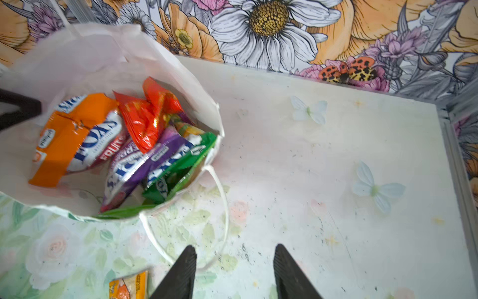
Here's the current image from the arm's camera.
### If an editor dragged the two together until they overlapped, respecting occlusion by depth, which of the yellow-orange packet at (x=128, y=288) or the orange snack packet at (x=83, y=111) would get covered?
the yellow-orange packet

### If this photo were turned upside down, which would then appear higher in it: the orange snack packet at (x=83, y=111) or the yellow-orange packet at (x=128, y=288)?
the yellow-orange packet

